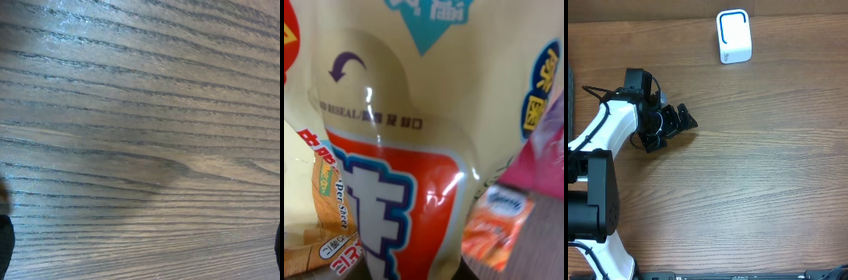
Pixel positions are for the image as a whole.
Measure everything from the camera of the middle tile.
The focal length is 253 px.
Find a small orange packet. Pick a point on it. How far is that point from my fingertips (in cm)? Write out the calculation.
Where the fingertips would meet: pixel (410, 231), depth ≈ 9.5 cm
Small orange packet: pixel (495, 226), depth ≈ 22.9 cm
Forward = object depth - fingertip depth = 22.9 - 9.5 = 13.4 cm
Right of the fingertips ≈ 7.7 cm
Down from the fingertips ≈ 4.4 cm
Total distance = sqrt(forward^2 + right^2 + down^2) = sqrt(13.4^2 + 7.7^2 + 4.4^2) = 16.1 cm
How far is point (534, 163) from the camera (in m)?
0.208
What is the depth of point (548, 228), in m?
0.251
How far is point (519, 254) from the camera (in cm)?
25.7
